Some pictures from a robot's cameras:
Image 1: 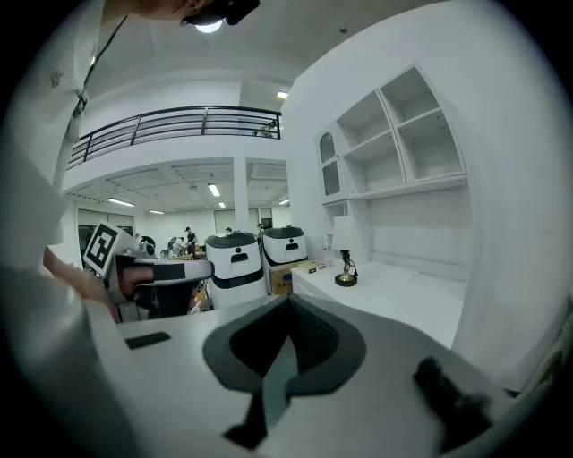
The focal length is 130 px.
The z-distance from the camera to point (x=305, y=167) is 184.0cm.
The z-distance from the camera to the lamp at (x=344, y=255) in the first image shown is 72.8cm.
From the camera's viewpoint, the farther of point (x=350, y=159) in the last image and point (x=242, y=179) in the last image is point (x=242, y=179) in the last image.
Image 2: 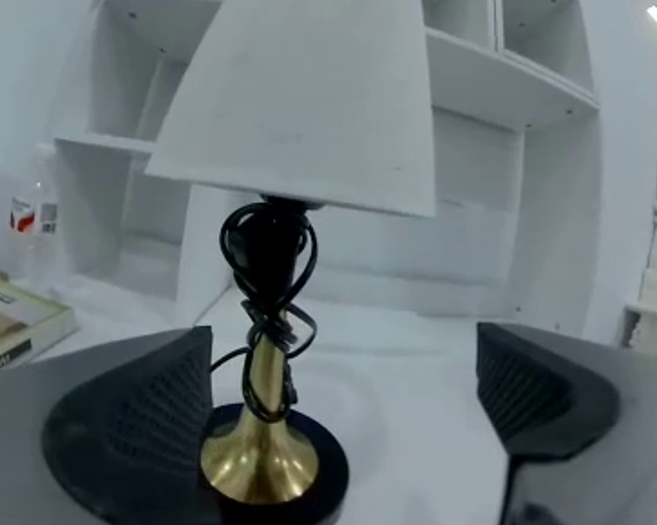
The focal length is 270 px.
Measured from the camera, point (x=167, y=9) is 29.1cm away.
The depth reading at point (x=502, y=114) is 51.7cm.
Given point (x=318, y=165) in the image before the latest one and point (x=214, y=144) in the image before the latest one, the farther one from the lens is point (x=214, y=144) in the image before the latest one.
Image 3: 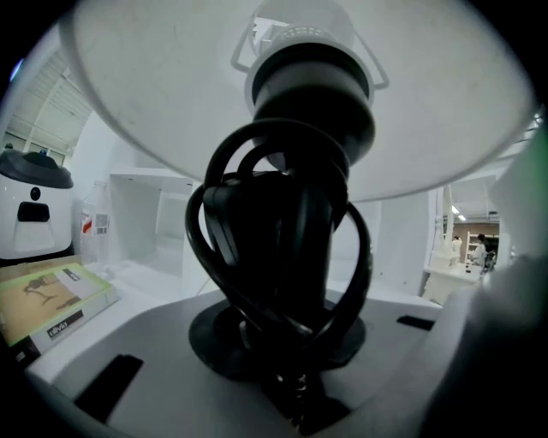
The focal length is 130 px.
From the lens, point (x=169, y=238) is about 40.1cm away.
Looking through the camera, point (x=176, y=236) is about 40.8cm away.
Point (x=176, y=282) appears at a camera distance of 25.0cm.
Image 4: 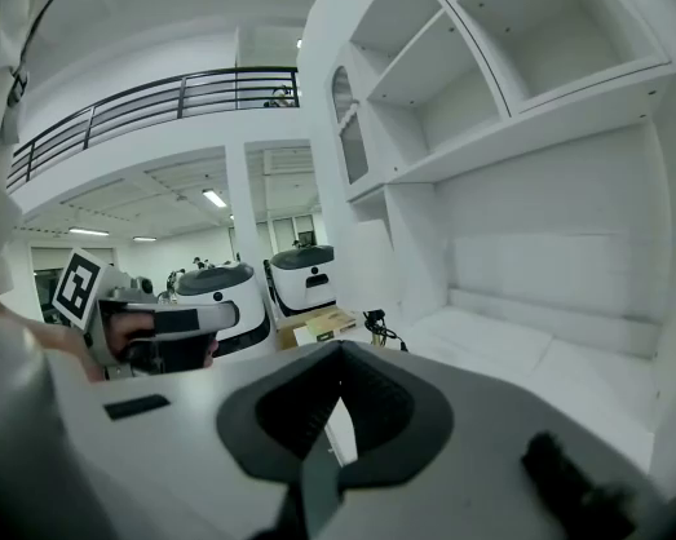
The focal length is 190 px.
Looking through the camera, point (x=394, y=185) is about 59.6cm away.
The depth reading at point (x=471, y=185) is 53.3cm.
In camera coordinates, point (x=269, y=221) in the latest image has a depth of 429.5cm.
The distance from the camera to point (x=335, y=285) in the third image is 41.0cm.
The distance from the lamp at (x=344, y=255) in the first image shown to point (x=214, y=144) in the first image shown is 270.8cm.
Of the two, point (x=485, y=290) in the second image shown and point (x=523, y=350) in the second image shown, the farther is point (x=485, y=290) in the second image shown.
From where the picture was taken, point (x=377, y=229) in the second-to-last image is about 53.8cm away.
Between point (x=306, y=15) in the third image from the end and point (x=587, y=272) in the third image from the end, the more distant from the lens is point (x=587, y=272) in the third image from the end.
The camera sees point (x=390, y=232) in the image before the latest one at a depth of 47.5cm.
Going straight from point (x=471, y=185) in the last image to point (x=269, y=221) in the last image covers 436.3cm.
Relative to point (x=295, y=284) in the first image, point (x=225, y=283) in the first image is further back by 16.0cm.
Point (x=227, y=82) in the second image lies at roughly 8.0cm from the camera.
